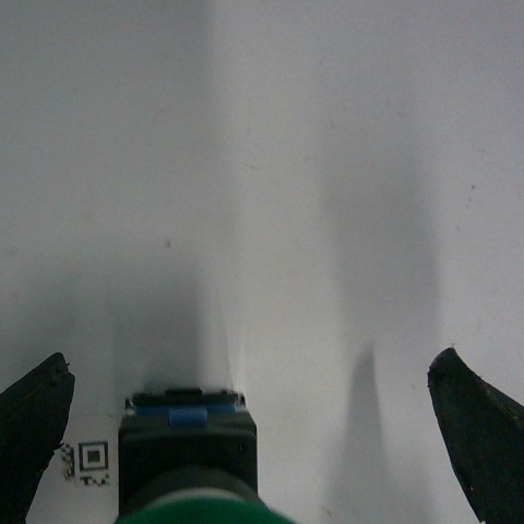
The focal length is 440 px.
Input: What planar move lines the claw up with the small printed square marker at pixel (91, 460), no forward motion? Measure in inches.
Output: Shift it 1.6 in left and 1.2 in down.
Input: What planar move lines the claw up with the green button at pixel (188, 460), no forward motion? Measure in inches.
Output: Shift it 0.5 in left and 0.5 in down.
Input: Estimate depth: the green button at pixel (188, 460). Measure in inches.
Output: Approximately 3.7 in.
